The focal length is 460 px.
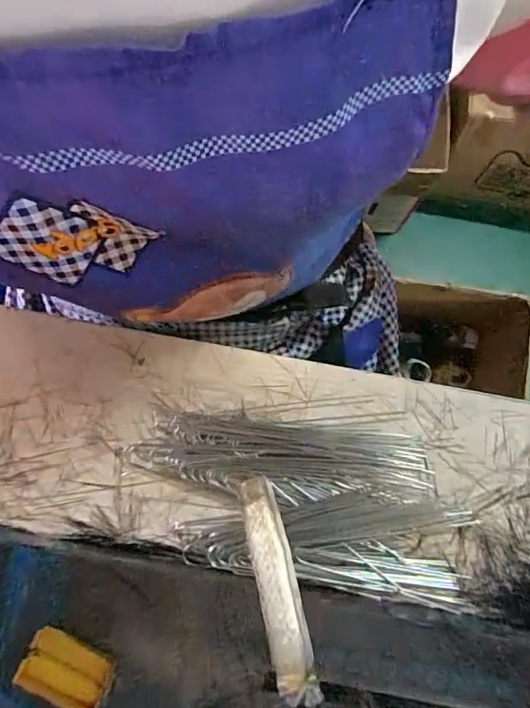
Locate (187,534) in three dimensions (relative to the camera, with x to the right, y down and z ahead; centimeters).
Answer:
(-5.6, 13.1, 34.6)

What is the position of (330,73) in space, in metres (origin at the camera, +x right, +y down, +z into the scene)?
(0.025, -0.105, 0.167)

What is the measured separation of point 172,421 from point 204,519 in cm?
7.5

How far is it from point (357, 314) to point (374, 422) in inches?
4.75

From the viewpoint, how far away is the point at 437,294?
1.041 m

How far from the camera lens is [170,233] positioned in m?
0.232

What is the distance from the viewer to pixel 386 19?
157mm

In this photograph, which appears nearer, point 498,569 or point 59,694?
point 59,694

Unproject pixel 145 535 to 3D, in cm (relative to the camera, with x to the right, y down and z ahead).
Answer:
(-8.8, 13.2, 34.9)

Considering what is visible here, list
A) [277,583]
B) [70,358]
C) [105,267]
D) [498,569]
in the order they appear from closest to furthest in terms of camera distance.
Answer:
[277,583], [105,267], [498,569], [70,358]

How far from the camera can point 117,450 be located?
1.178ft

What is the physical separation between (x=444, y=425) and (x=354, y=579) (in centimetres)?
13.3

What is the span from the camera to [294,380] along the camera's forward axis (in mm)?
374

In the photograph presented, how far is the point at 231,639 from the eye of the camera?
12.22 inches

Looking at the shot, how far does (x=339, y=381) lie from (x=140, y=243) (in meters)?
0.199

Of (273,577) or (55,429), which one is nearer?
(273,577)

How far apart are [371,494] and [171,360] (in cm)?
18.5

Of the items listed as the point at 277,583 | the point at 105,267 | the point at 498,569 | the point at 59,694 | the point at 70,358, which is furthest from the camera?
the point at 70,358

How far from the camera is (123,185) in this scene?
0.647 ft

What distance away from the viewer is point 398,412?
0.369 m

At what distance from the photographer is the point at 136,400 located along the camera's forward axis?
370 mm

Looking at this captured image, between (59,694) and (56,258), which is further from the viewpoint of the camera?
(59,694)

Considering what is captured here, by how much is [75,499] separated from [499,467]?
0.322 meters
